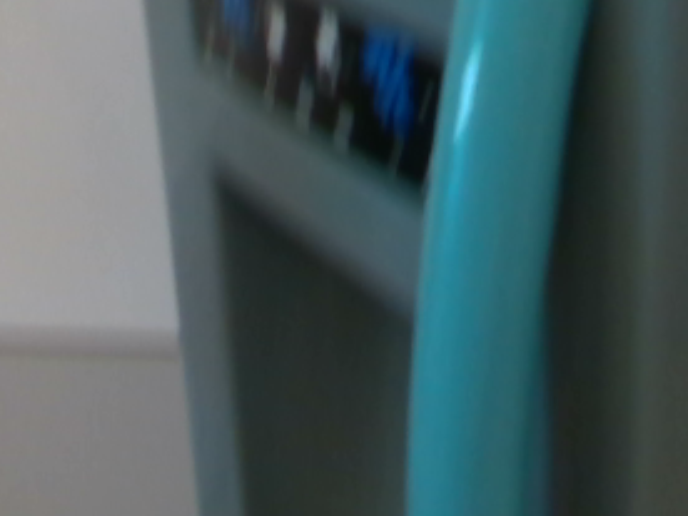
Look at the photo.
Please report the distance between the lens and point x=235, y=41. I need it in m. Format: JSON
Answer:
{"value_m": 0.326}
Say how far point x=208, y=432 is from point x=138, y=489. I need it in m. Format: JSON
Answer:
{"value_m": 0.323}
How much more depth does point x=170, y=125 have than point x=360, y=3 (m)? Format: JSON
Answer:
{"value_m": 0.093}
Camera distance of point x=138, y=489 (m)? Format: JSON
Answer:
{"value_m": 0.713}
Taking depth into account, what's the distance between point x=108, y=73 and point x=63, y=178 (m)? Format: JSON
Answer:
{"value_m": 0.052}
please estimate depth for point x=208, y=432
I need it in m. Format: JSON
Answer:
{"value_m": 0.401}
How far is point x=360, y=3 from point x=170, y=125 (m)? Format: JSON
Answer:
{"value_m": 0.104}
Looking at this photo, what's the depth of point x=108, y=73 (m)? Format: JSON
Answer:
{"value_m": 0.620}
